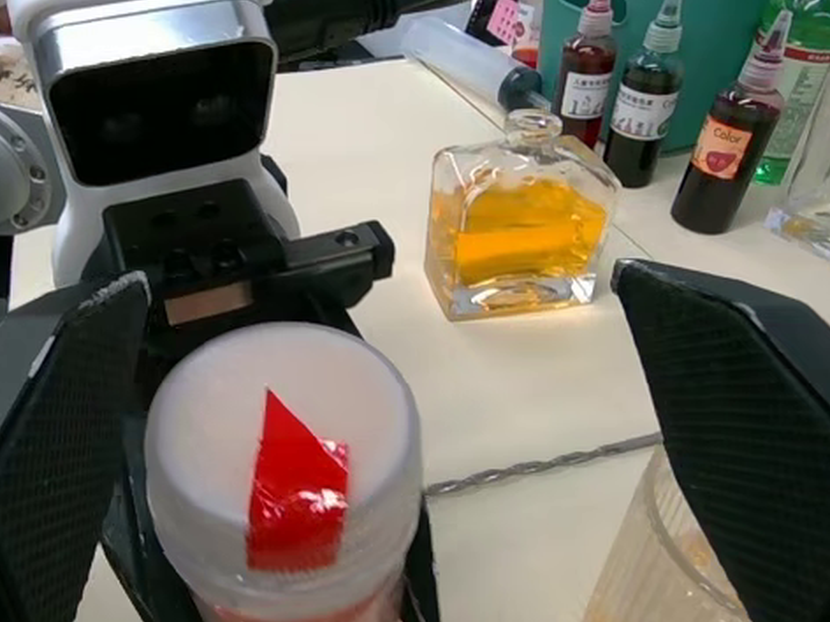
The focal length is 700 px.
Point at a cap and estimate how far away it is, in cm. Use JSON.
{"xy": [280, 468], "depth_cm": 8.7}
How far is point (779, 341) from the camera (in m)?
0.069
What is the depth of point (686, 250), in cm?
45.1
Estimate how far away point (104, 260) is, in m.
0.156
